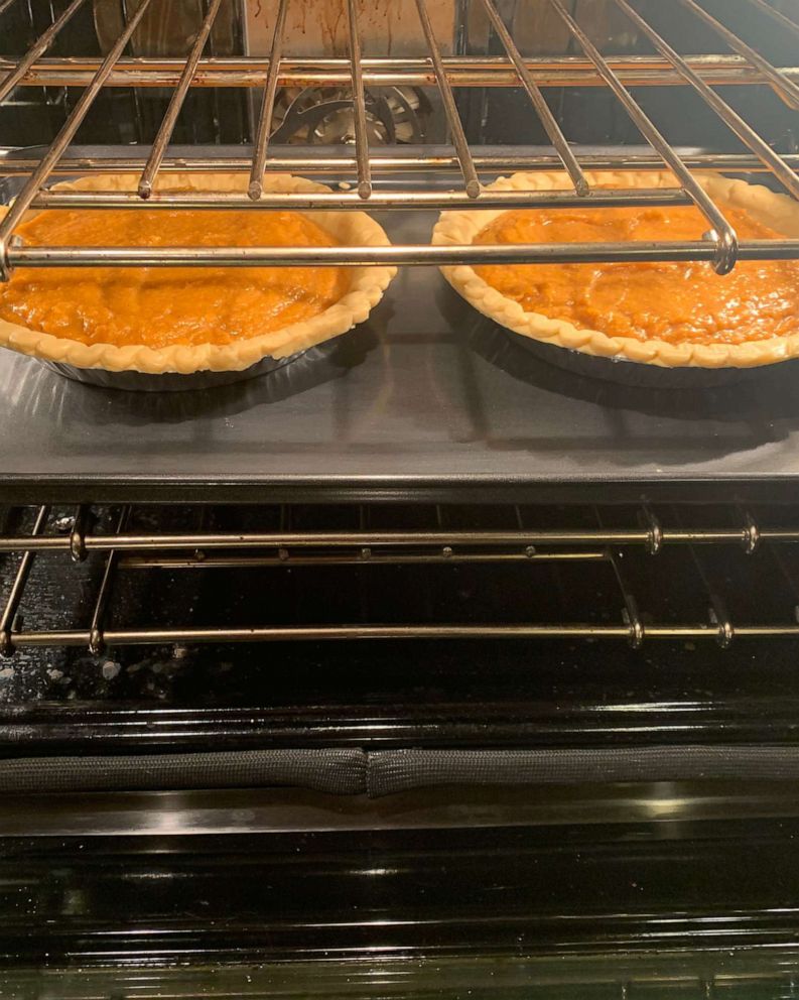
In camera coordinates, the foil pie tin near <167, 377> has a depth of 66 cm.
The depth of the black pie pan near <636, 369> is 67 cm.
